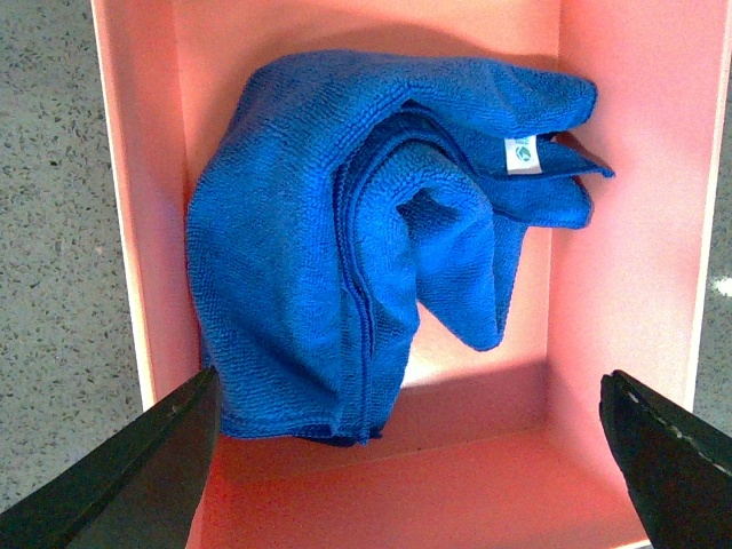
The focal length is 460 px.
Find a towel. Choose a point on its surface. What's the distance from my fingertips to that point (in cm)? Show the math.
Where the fingertips would meet: at (402, 382), depth ≈ 10.0 cm
Towel: at (367, 239), depth ≈ 20.2 cm
Ahead = object depth - fingertip depth = 20.2 - 10.0 = 10.2 cm
Right of the fingertips ≈ -0.7 cm
Down from the fingertips ≈ -4.1 cm
Total distance = √(ahead² + right² + down²) = √(10.2² + (-0.7)² + (-4.1)²) = 11.0 cm
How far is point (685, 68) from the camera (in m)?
0.21
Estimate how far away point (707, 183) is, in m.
0.20
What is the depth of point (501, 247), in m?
0.26
